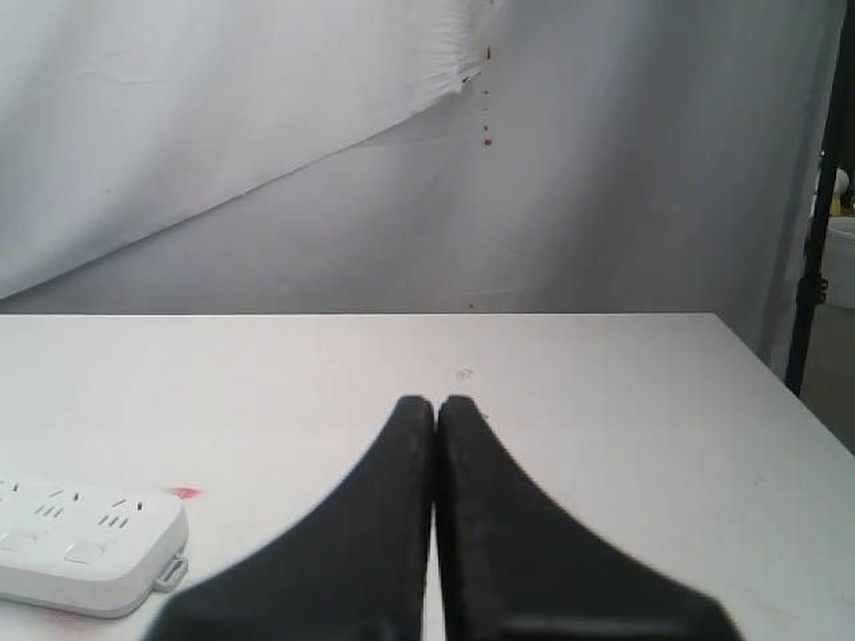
Input: Tool tip moves 8 cm along its heading. Still short of the power strip afterwards?
Output: yes
Input: left or right of the gripper, the power strip?
Output: left
